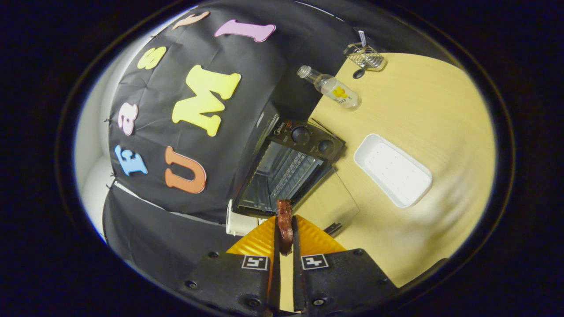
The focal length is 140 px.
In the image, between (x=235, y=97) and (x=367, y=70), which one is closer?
(x=367, y=70)

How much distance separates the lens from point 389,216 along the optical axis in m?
0.179

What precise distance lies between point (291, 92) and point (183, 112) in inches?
21.44

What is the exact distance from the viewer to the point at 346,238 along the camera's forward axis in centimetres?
23.8

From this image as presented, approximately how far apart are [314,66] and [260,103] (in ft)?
1.092

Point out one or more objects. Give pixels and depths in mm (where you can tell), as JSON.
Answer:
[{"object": "bottle", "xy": [331, 89], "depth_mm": 293}, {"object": "meat", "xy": [284, 224], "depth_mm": 110}, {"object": "white tray", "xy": [392, 170], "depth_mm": 202}, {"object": "wire rack", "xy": [365, 56]}, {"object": "oven", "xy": [286, 169]}]

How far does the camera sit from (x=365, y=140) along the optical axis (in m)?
0.253

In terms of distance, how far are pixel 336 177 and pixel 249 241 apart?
306 mm

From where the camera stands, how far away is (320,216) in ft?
1.123

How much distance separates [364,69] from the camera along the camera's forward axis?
1.014 feet

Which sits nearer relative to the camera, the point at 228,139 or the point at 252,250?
the point at 252,250

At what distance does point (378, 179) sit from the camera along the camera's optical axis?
22.3 centimetres

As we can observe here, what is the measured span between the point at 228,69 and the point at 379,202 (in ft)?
2.456

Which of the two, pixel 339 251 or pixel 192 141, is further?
pixel 192 141

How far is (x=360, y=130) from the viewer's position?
0.312 metres

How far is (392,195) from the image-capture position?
0.181m

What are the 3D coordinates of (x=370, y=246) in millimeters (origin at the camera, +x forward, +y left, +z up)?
(181, -166, -180)

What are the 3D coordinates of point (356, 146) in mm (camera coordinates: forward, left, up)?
(312, -182, 43)
